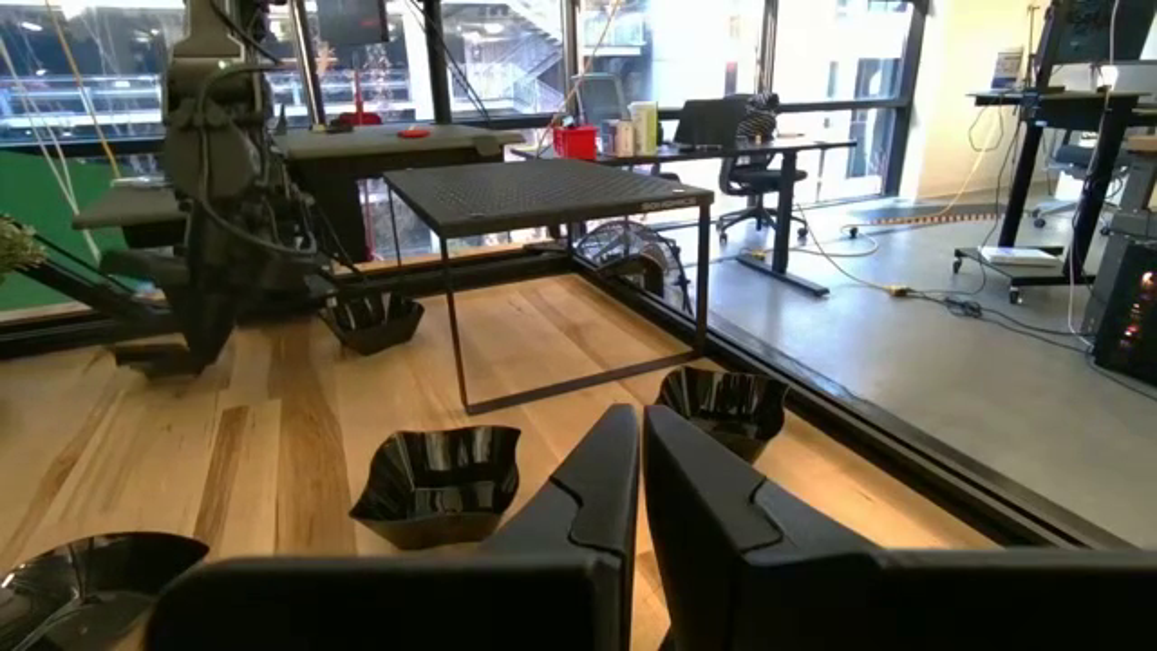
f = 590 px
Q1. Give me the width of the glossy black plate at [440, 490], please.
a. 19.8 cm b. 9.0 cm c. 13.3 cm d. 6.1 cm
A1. b.

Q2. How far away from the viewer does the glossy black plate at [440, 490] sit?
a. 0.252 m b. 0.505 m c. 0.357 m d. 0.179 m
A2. c.

